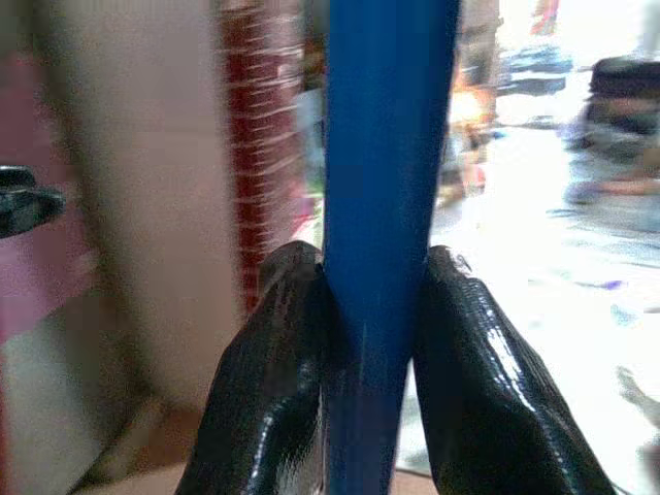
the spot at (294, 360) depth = 6 cm.
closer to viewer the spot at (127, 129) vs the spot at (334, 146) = The spot at (334, 146).
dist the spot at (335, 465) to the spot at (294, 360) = 5 cm.
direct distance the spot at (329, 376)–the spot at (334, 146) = 5 cm.
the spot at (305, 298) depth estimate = 7 cm.
